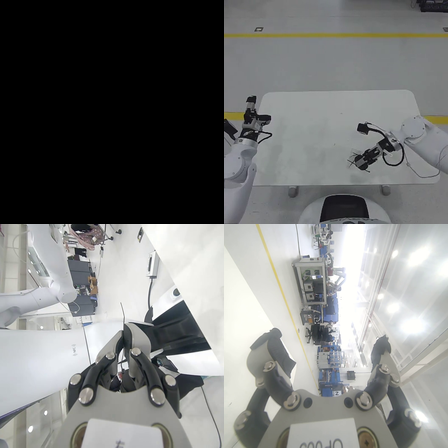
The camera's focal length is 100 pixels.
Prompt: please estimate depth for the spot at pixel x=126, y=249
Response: 1.53 m from the camera.

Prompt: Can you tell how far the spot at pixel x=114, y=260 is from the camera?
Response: It's 2.05 m away.

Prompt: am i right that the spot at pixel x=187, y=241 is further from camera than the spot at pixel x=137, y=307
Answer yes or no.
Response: No.

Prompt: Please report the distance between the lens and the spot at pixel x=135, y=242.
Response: The depth is 1.27 m.

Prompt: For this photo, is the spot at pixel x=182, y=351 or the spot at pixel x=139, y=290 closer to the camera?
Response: The spot at pixel x=182, y=351.

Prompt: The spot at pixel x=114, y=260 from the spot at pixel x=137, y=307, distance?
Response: Approximately 1.41 m.

